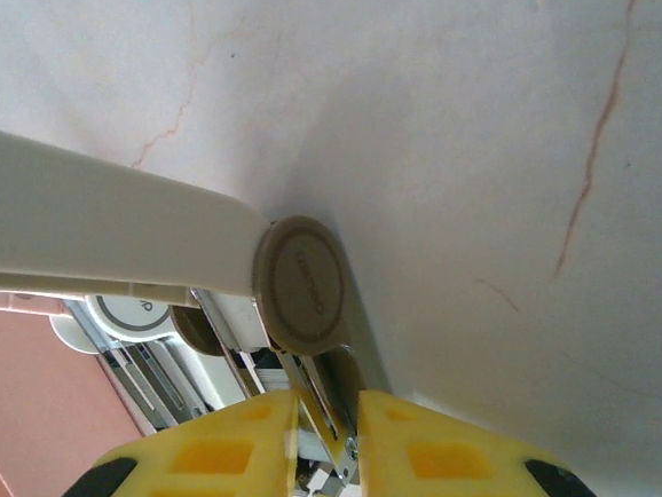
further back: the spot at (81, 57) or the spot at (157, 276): The spot at (81, 57)
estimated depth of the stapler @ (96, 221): 0.054 metres
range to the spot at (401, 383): 0.097 metres
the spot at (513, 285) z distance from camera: 0.077 metres
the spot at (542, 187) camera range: 0.069 metres
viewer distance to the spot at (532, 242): 0.073 metres
